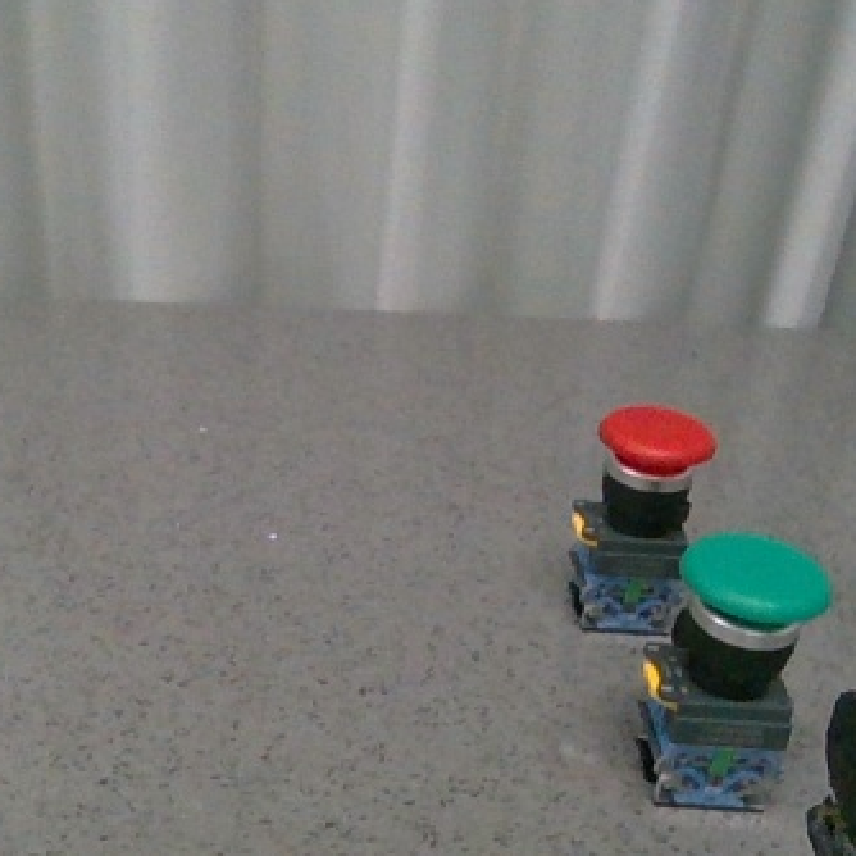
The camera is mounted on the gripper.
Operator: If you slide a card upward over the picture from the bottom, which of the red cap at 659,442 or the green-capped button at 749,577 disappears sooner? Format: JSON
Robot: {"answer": "the green-capped button"}
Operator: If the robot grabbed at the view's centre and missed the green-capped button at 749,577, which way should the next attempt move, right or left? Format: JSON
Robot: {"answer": "right"}
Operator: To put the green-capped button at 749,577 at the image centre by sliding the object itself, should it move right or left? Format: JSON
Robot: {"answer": "left"}
